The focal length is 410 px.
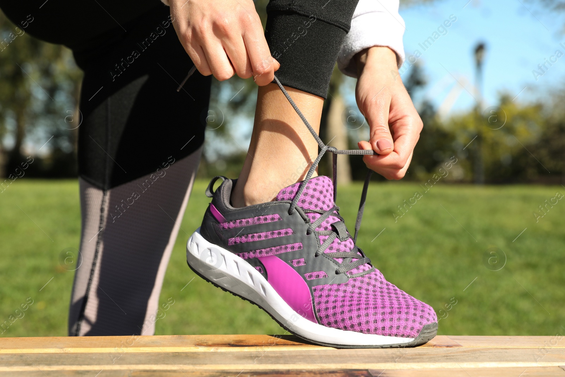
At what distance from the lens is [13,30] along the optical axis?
35.1 ft

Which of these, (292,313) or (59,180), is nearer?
(292,313)

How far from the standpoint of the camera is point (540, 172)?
55.4 feet

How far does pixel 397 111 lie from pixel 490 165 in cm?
1849

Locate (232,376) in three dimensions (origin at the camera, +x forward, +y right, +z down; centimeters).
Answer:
(71, -9, 33)

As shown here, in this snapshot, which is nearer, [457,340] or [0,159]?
[457,340]

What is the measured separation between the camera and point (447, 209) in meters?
5.64

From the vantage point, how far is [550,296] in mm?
2969

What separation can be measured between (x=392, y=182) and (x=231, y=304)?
10.6 m

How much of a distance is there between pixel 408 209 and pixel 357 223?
4.45 meters

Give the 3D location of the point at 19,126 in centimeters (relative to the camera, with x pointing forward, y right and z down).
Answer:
(1800, -1150, -270)

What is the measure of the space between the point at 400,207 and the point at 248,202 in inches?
177

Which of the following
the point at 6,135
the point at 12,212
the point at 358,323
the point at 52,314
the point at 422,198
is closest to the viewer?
the point at 358,323

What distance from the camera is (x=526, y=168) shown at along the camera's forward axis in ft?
54.8

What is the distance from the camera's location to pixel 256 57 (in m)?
0.82

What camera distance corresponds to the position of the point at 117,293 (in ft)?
3.77

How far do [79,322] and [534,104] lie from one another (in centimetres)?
2384

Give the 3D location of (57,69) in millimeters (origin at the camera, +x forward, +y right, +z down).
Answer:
(11609, -6362, -3368)

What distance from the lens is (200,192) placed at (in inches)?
295

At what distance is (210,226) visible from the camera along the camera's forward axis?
1080 mm

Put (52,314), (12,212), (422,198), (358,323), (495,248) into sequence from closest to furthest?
(358,323), (52,314), (495,248), (12,212), (422,198)

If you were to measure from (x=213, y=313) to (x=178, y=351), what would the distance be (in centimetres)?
181

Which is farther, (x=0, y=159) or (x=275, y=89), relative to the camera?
(x=0, y=159)
